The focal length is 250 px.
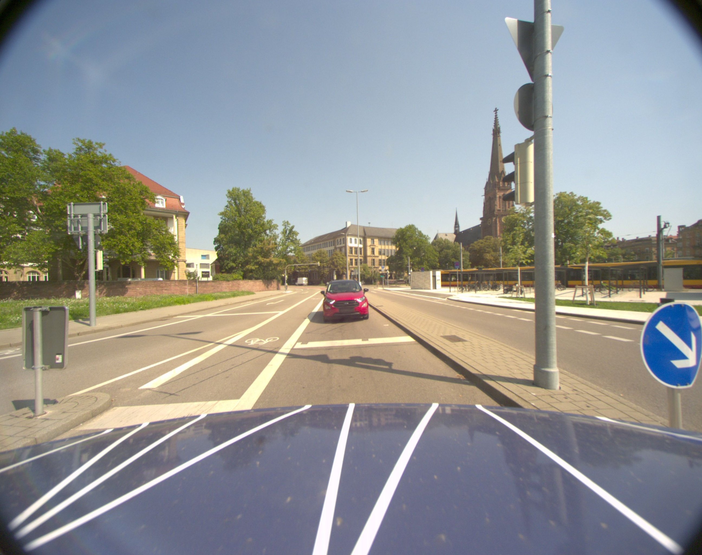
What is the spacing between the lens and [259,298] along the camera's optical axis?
93.3ft

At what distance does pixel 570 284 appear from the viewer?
33.0m

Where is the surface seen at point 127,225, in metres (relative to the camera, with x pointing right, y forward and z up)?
(-26.93, 29.59, 6.50)

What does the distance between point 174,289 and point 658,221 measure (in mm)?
55980

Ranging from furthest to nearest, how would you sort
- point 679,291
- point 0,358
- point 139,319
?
point 679,291, point 139,319, point 0,358

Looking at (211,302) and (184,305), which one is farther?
(211,302)

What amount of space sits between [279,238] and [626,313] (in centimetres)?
5117

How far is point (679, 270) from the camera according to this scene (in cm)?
2163

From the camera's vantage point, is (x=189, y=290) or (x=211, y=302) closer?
(x=211, y=302)

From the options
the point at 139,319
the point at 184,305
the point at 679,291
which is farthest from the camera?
the point at 679,291

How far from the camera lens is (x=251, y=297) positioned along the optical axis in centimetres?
2877

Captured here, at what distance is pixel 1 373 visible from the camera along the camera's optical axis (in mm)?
5380

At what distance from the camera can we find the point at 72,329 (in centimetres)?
1001

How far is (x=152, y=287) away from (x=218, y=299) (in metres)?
16.6

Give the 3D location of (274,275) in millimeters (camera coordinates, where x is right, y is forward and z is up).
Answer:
(-15638, 49578, 1018)

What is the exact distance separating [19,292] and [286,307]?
1328 inches

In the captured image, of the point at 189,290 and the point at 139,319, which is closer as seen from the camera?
the point at 139,319

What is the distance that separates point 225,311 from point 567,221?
69.8 meters

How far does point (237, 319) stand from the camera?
1232 cm

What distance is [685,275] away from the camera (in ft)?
84.7

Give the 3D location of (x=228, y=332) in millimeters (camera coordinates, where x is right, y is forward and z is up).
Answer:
(-4601, 9132, -1914)

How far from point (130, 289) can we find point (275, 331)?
3533 cm

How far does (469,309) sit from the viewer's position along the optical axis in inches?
507
